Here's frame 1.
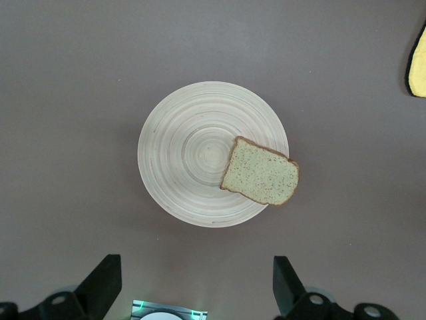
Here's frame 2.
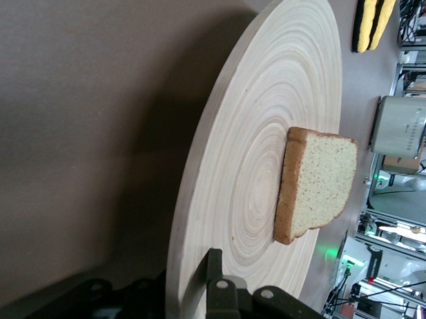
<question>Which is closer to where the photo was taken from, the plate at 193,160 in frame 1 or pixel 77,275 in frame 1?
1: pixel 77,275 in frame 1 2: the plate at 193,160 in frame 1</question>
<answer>2</answer>
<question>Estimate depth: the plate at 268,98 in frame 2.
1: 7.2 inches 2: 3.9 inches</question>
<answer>1</answer>
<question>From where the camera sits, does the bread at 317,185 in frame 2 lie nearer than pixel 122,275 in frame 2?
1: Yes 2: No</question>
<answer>2</answer>
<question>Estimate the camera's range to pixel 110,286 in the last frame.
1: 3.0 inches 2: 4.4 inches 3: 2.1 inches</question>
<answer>2</answer>
